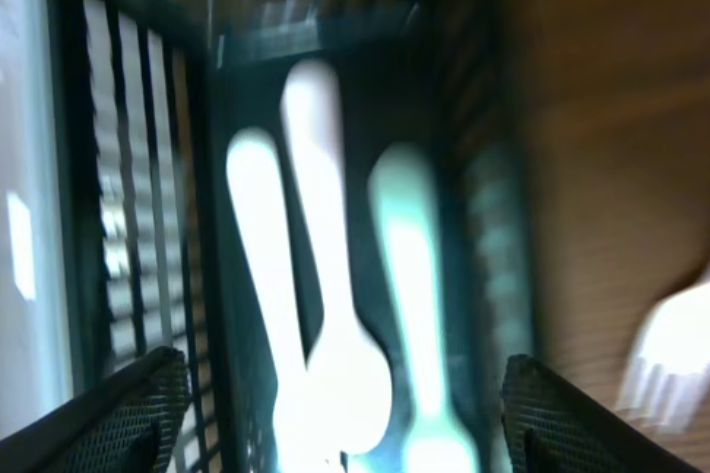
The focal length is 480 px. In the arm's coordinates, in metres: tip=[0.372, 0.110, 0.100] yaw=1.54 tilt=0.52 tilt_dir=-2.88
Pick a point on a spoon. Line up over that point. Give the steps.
Spoon: pixel (348, 364)
Going straight down, the gripper lands at: (382, 317)
Error right in the image: about -0.014 m
Error up in the image: about -0.019 m
Image right, in the arm's axes = (cos(yaw), sin(yaw)) = (cos(1.54), sin(1.54)) = (0.031, 1.000)
Image up, in the arm's axes = (-sin(yaw), cos(yaw)) = (-1.000, 0.031)
Move = error right * image right + error up * image up = -0.014 * (0.031, 1.000) + (-0.019) * (-1.000, 0.031) = (0.019, -0.015) m
New position = tip + move = (0.372, 0.110) + (0.019, -0.015) = (0.391, 0.095) m
Distance to move = sqrt(0.019^2 + (-0.015)^2) = 0.024 m
Already lined up (within 0.02 m)? 0.024 >= 0.02, so no
